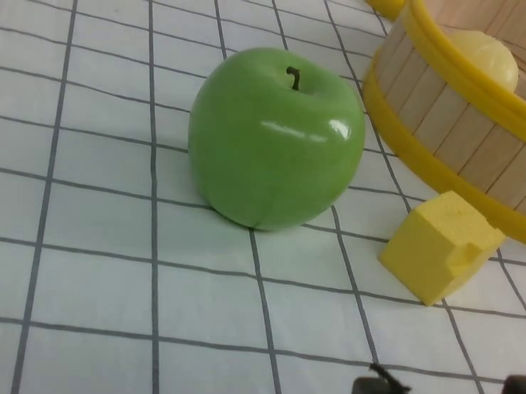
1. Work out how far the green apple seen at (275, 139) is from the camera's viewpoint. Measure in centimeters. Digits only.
26.4
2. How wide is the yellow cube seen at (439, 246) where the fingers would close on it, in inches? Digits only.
1.9
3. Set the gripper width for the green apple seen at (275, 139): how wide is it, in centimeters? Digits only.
7.8
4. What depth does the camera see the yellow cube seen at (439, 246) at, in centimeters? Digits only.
28.9
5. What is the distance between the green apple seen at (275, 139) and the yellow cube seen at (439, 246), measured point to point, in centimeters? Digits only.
9.1
